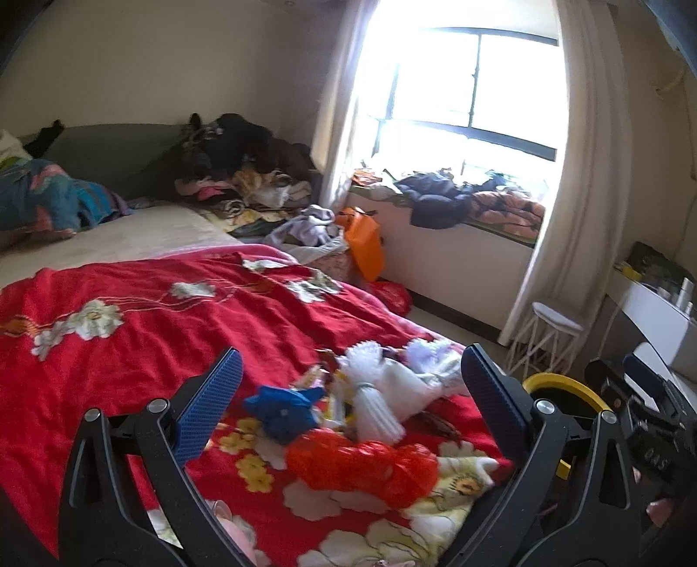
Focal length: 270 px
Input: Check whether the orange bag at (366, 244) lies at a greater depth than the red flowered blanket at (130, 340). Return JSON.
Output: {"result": true}
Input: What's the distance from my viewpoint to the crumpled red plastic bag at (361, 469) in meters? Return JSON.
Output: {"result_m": 0.19}
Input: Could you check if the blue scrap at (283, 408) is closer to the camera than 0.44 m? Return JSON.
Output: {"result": true}
